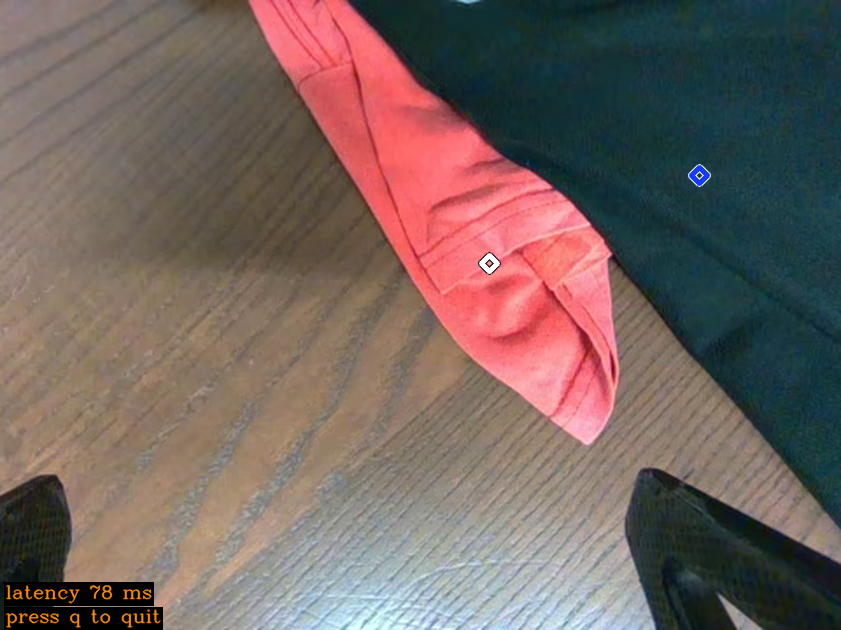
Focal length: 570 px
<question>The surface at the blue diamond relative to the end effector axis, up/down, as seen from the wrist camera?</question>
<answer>up: 2.8 cm</answer>
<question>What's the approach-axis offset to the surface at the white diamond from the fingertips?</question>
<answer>13.2 cm</answer>
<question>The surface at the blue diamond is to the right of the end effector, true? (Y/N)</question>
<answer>Y</answer>
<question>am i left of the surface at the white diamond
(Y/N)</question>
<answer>Y</answer>
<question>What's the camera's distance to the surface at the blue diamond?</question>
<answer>22.3 cm</answer>
